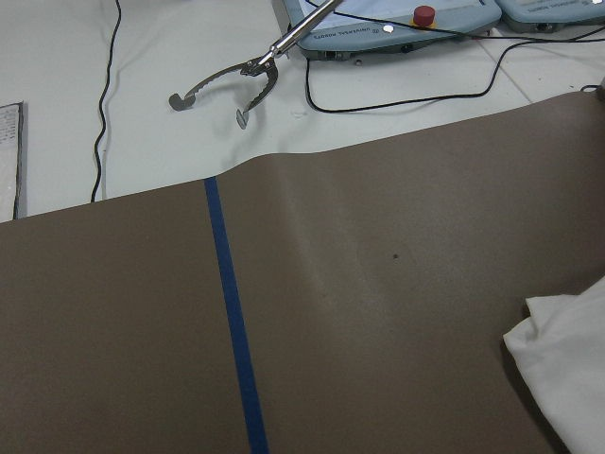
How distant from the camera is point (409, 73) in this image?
607 millimetres

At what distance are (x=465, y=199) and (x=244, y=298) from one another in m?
0.188

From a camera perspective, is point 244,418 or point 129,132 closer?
point 244,418

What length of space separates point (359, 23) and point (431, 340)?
49.3 centimetres

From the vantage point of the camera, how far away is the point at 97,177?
521mm

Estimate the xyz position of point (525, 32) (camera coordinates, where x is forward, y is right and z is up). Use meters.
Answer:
(0.642, 0.326, 0.289)

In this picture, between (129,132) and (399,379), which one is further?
(129,132)

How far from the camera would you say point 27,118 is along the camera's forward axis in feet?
1.931

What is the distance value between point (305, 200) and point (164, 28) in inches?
20.03

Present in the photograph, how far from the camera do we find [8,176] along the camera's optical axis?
0.528 meters

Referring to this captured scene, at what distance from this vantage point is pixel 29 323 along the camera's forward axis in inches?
11.86

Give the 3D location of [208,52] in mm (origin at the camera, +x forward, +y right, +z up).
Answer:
(657, -141, 265)

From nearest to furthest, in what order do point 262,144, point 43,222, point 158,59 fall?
point 43,222 < point 262,144 < point 158,59

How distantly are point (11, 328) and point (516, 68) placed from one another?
645mm

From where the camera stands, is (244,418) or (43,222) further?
(43,222)

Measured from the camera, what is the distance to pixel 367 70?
0.613 metres

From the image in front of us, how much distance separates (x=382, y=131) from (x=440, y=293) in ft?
0.965

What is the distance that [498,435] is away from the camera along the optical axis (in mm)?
248

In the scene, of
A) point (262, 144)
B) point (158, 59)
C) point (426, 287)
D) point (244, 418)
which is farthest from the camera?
point (158, 59)

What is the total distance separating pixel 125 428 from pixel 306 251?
0.162 meters

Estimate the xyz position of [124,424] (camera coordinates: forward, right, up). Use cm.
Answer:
(26.1, -10.6, -11.6)

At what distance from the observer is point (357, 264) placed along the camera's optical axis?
0.316 meters

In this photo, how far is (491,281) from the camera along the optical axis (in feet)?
0.997
